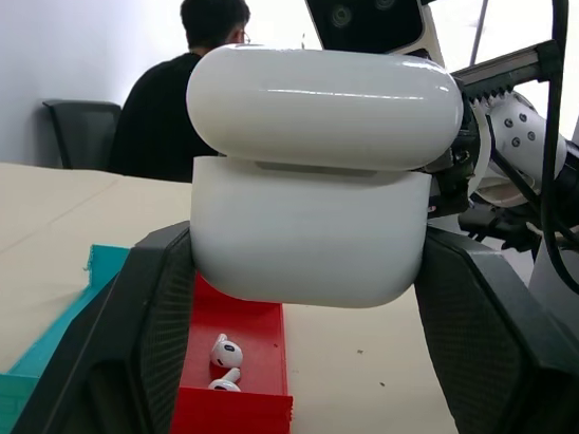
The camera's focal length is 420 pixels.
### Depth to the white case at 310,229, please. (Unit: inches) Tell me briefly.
Estimated at 3.3 in.

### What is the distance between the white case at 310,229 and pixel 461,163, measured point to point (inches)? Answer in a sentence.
I'd say 4.0 in.

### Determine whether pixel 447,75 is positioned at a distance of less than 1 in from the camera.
No

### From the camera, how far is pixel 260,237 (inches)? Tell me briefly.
Looks like 3.3 in.

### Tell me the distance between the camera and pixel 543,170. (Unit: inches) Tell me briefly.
Somewhere near 8.6 in.

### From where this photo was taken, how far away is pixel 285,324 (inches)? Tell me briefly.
Somewhere near 12.4 in.

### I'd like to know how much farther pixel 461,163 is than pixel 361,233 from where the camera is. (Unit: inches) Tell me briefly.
Around 3.0 in deeper.

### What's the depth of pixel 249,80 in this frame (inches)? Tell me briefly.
2.9 in from the camera.

